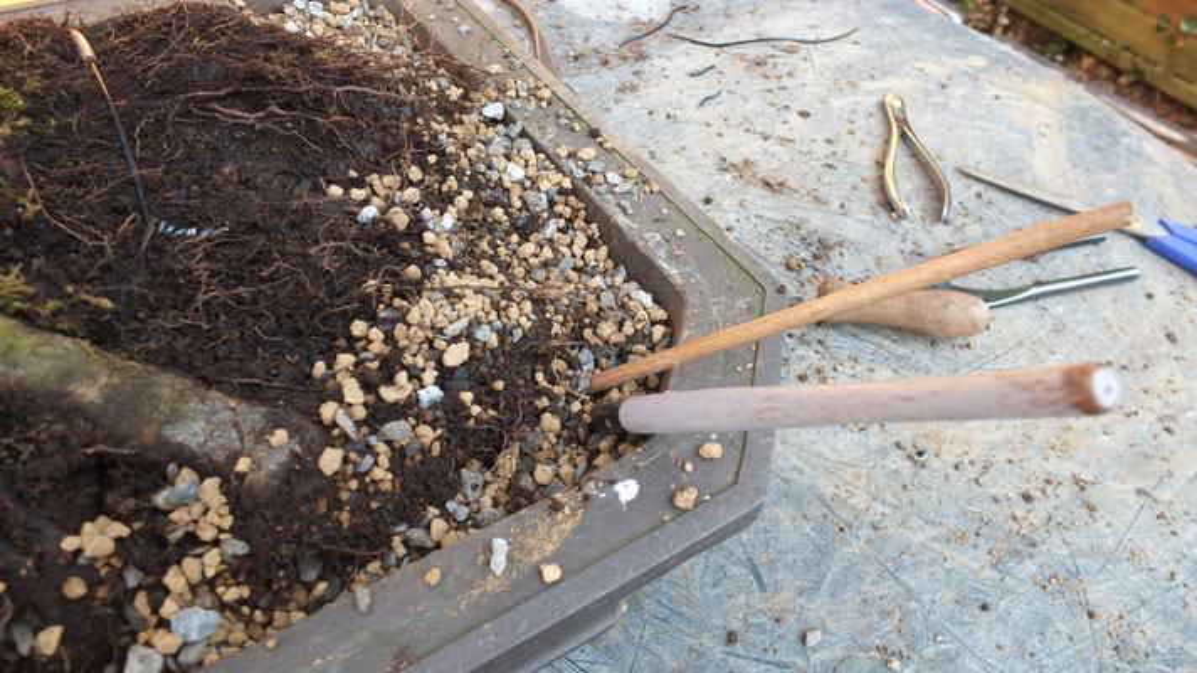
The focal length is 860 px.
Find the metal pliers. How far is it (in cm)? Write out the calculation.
Location: (922, 155)
Opposite edges: (886, 95), (942, 221)
Size in pixels = sqrt((942 - 886)^2 + (221 - 95)^2) = 138 px
Real size ≈ 10.0 cm
Depth = focal length * real size / size in pixels = 860 * 10.0 / 138 = 62.3 cm
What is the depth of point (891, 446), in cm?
48.5
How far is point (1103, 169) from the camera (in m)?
0.634
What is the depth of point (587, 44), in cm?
65.6
